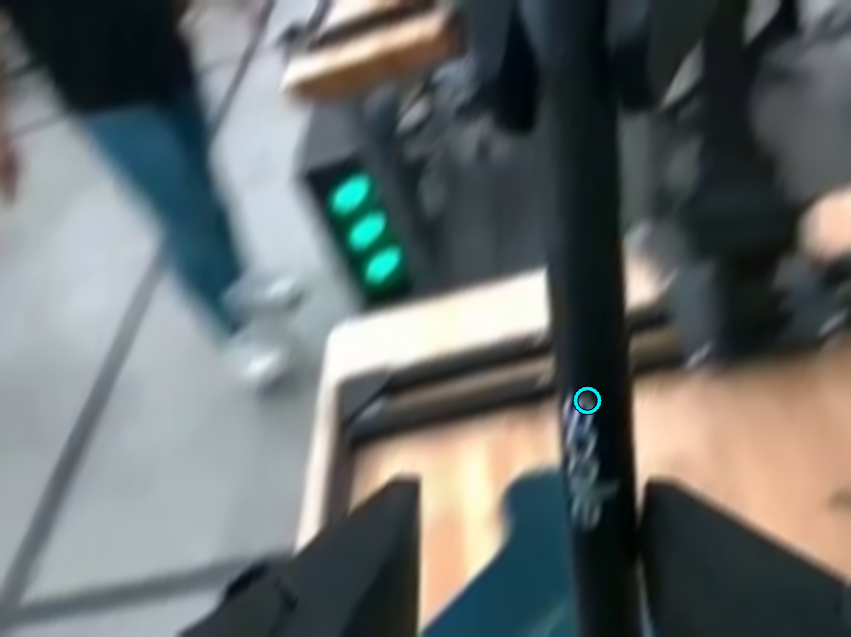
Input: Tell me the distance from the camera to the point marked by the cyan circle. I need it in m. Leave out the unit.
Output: 0.099
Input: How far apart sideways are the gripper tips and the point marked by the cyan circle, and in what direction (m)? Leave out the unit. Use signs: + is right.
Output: 0.004
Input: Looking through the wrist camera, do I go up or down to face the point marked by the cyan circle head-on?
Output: up
